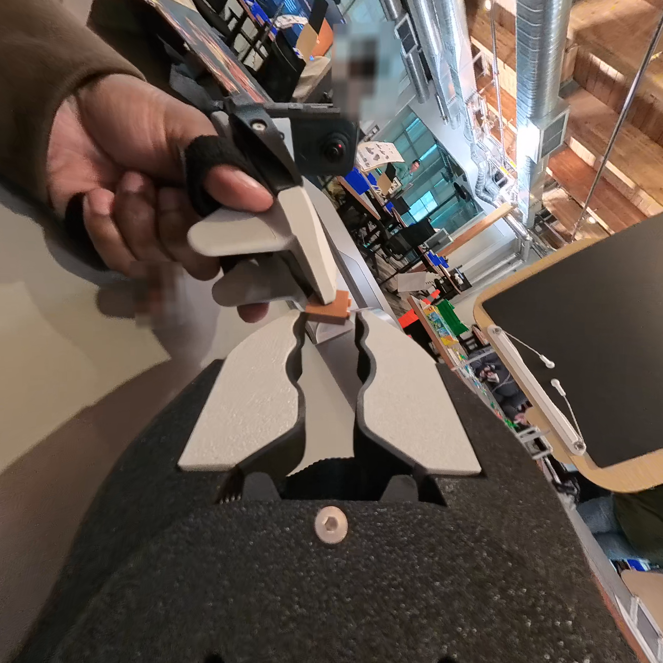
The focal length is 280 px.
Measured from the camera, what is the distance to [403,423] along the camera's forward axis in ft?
0.242

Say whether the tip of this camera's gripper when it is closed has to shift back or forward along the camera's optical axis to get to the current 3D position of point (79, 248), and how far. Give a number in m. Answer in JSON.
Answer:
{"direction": "forward", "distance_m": 0.030}

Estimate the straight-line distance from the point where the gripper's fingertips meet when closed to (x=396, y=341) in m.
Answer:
0.048

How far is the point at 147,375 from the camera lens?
16.3 centimetres

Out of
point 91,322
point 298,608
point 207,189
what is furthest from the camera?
point 91,322

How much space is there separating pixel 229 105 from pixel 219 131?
17 millimetres

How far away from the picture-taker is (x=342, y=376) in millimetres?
330

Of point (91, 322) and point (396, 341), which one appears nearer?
point (396, 341)

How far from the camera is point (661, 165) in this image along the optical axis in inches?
123.59

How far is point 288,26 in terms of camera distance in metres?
3.213

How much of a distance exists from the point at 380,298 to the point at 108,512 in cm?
62.4

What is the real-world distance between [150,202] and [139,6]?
0.369 m

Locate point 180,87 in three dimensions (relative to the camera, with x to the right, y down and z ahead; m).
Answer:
(-0.216, -0.348, 0.396)

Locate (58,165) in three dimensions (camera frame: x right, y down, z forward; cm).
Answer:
(-14.2, -8.6, 14.5)

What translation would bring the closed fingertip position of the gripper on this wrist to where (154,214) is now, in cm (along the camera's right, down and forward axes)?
(-9.4, -5.4, 0.4)

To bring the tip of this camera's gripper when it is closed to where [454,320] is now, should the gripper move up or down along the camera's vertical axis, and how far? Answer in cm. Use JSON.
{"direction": "up", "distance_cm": 6.8}

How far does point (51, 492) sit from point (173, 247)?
120mm

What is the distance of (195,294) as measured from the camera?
8.90 inches

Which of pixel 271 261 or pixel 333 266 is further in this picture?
pixel 271 261

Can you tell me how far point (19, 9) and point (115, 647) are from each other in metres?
0.242

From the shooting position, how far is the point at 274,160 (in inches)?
5.29

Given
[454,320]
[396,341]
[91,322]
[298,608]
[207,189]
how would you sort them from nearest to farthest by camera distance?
[298,608]
[396,341]
[207,189]
[91,322]
[454,320]

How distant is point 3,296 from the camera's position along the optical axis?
13.3cm

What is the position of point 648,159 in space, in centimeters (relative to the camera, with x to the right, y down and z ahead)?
(364.9, -198.7, 320.4)

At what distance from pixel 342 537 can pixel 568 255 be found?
23.20 inches

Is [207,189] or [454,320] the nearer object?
[207,189]

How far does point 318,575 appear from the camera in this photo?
44 mm
